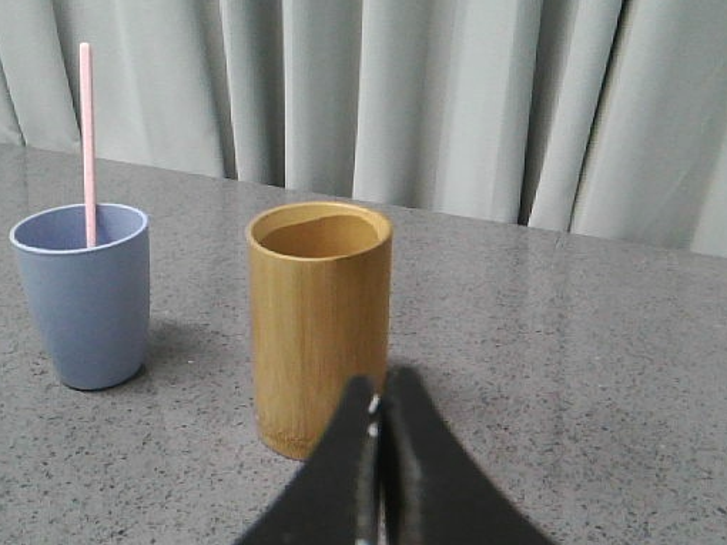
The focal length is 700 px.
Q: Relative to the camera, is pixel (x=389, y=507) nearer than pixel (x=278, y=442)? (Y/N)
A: Y
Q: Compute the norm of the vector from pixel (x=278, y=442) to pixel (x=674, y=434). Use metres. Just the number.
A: 0.242
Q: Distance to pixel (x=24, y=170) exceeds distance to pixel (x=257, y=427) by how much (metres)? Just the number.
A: 0.415
